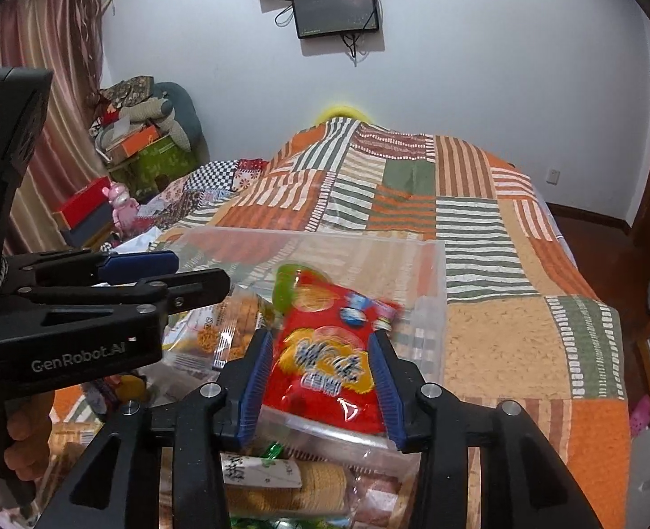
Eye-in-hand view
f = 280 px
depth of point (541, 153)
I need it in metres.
1.118 m
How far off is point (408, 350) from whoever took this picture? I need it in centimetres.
20.3 cm
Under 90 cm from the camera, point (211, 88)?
No
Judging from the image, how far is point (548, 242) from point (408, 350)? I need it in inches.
13.4 in
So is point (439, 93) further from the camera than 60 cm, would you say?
Yes
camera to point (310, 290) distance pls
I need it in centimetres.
20.6 cm
